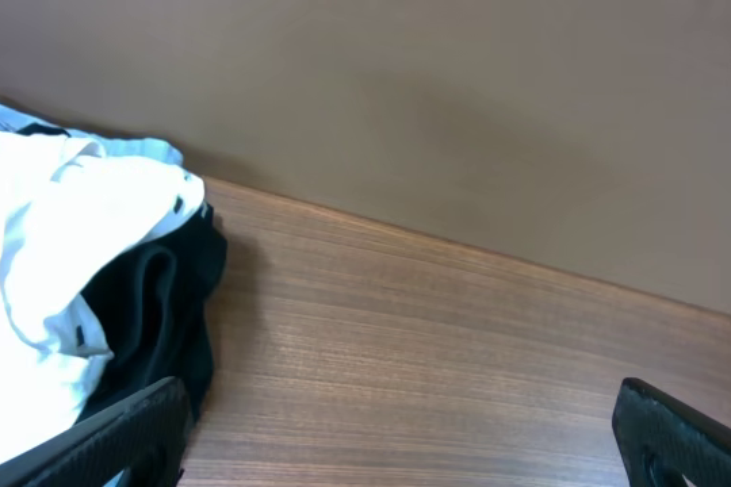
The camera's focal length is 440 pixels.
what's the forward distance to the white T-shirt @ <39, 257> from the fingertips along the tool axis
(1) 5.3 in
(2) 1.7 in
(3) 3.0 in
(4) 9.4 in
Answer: 1
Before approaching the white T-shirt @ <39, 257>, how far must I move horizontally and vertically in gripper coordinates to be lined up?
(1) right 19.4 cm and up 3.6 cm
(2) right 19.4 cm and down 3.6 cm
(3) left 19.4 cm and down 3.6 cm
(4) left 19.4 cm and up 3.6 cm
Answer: 3
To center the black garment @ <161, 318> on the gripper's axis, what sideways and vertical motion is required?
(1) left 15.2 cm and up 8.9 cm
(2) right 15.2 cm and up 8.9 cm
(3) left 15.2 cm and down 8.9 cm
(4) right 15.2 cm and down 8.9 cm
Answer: 3
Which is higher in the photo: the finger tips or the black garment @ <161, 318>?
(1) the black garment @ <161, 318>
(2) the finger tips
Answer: 1
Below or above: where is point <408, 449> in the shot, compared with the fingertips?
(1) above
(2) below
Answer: 2
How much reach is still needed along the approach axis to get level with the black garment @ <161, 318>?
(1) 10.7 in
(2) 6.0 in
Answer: 2
